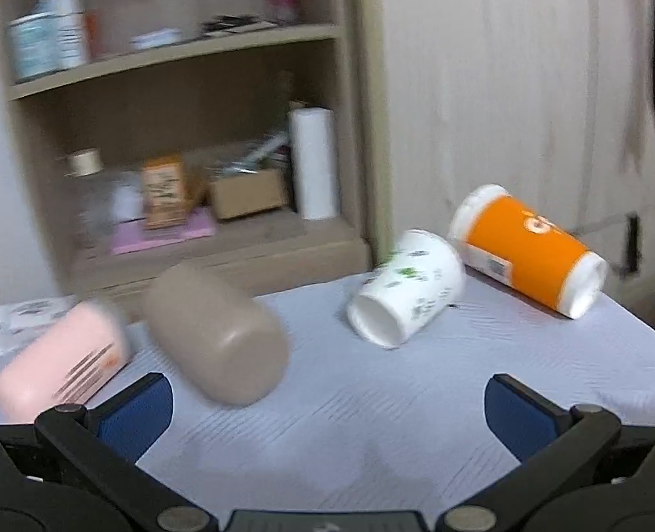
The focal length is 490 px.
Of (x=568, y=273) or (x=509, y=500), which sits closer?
(x=509, y=500)

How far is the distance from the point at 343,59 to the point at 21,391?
0.564 m

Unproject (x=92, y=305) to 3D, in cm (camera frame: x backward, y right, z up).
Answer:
(-34.5, -18.0, -3.0)

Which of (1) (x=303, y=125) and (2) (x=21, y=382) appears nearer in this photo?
(2) (x=21, y=382)

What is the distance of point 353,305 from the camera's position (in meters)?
0.380

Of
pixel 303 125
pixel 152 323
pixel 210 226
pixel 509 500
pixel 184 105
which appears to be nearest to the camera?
pixel 509 500

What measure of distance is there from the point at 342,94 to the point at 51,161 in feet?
1.507

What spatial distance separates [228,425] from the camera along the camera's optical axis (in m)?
0.315

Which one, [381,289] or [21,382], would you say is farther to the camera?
[381,289]

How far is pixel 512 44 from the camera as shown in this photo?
2.020 ft

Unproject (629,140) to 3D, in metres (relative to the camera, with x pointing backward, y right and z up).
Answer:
(-0.755, 0.554, 0.230)

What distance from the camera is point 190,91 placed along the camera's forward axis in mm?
848

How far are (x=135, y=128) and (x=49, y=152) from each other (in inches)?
8.53

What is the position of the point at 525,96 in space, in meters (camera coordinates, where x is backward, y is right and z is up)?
(-0.660, 0.297, 0.253)

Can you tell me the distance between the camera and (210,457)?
292 mm

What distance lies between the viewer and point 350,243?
73.6 centimetres

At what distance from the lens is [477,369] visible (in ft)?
1.145

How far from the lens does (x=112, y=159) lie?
0.858 meters

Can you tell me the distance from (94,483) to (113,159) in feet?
2.980

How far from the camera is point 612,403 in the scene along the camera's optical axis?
0.298m

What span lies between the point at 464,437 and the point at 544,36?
0.606 metres

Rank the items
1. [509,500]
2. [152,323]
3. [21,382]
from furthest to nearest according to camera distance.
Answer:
[152,323] > [21,382] > [509,500]

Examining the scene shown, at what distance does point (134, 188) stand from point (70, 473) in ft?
2.720
